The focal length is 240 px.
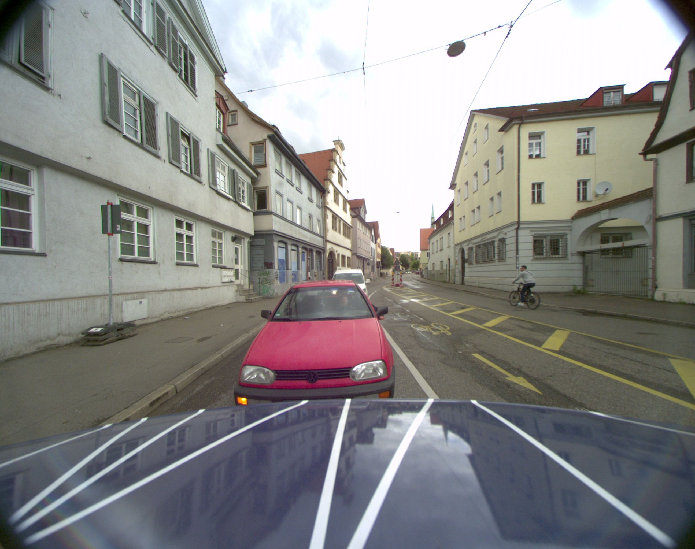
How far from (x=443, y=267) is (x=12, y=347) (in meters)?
34.3

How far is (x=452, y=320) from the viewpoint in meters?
8.12

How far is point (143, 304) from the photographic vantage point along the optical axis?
21.9 ft

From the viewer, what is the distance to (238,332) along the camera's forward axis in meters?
6.63

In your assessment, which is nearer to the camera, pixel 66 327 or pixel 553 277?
pixel 66 327

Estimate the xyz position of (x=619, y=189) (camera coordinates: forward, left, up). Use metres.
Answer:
(14.52, -16.12, 5.20)

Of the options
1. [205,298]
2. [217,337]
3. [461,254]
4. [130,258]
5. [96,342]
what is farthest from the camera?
[461,254]

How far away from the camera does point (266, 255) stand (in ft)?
46.7

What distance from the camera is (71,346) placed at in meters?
4.97

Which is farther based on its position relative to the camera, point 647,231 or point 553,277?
point 553,277

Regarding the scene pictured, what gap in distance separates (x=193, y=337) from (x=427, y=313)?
7.88 m

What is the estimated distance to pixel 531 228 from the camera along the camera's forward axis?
50.4ft

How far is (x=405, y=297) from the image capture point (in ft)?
50.9

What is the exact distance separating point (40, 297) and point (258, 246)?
32.9 ft

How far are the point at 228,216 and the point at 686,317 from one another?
56.4 ft

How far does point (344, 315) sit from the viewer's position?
410 cm

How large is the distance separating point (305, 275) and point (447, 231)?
65.6ft

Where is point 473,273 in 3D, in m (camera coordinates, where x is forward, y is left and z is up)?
(22.46, -11.46, 0.33)

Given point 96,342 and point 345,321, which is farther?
point 96,342

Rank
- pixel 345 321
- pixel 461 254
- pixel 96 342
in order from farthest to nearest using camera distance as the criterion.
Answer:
pixel 461 254 > pixel 96 342 > pixel 345 321

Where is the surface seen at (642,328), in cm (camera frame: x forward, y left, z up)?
(706, -850, -148)

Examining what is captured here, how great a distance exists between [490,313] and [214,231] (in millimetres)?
11807

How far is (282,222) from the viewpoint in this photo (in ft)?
50.2
